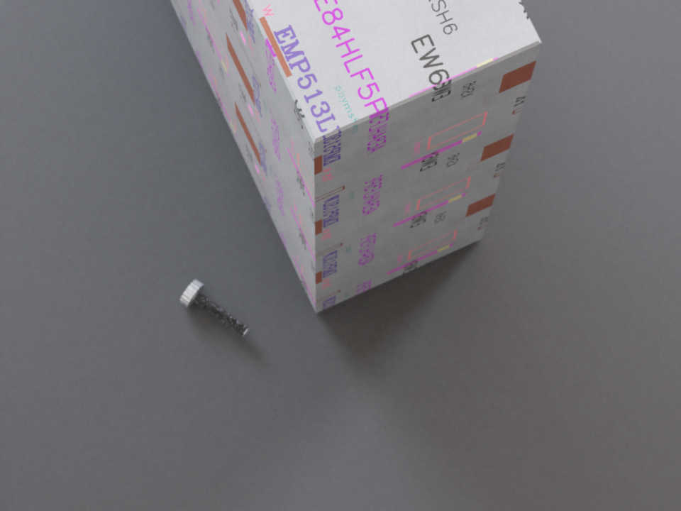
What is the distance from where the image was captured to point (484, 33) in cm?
58.0

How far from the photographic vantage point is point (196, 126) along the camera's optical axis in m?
0.806

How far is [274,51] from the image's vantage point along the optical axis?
1.899 feet

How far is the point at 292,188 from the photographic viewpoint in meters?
0.679

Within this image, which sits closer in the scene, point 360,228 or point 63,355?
point 360,228

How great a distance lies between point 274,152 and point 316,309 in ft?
0.373

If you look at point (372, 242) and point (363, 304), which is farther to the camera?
point (363, 304)

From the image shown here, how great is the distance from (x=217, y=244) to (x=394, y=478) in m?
0.101

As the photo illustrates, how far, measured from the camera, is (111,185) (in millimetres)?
801

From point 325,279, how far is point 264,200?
0.208ft

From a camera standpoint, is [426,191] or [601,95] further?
[601,95]

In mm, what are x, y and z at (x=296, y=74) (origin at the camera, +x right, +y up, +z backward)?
(-11, 45, -577)

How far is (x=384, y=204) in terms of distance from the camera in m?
0.677

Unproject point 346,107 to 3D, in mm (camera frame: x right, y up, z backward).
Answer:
(2, 37, -576)

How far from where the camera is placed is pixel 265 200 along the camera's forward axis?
31.11 inches

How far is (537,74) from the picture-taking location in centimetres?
81.1

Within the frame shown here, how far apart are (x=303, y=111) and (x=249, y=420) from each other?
0.750ft
